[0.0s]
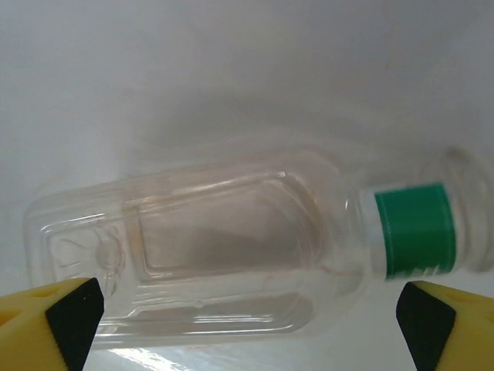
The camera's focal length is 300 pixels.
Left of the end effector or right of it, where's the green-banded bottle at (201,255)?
Left
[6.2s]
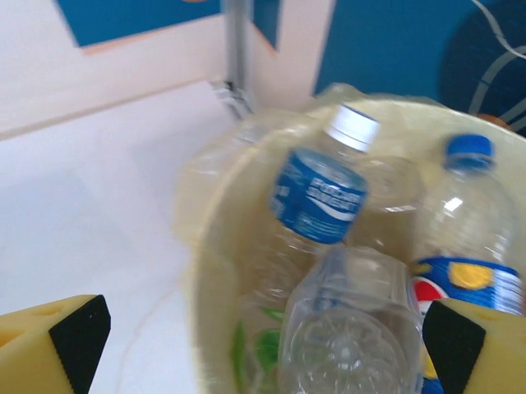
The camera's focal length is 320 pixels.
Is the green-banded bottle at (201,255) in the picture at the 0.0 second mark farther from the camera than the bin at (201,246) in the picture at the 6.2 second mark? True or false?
False
